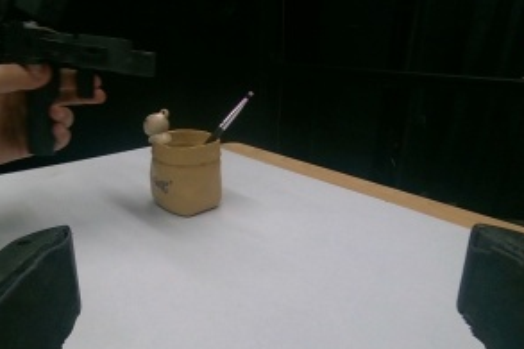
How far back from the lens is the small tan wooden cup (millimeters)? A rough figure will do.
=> approx. 397 millimeters
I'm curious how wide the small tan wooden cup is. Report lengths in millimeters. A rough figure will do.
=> approx. 73 millimeters
